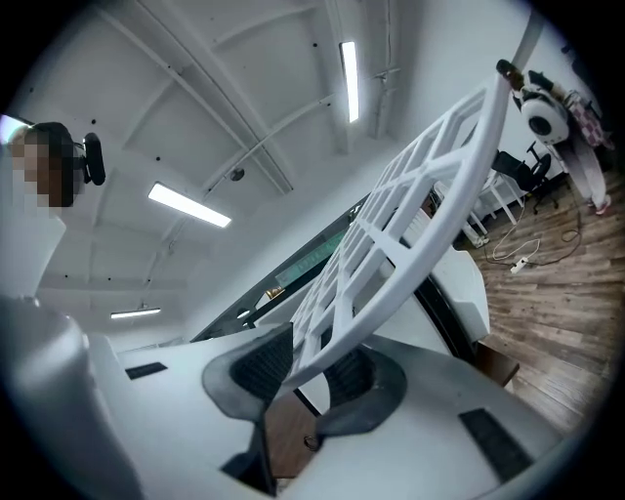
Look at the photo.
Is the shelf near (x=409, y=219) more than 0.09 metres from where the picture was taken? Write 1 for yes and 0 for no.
0
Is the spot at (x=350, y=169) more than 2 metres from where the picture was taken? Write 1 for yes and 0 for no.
1
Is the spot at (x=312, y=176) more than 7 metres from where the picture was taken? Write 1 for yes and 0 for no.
0
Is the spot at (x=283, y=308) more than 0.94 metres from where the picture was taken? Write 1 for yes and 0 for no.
0
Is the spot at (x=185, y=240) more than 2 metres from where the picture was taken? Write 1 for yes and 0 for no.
1
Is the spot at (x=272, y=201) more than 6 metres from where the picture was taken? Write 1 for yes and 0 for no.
0
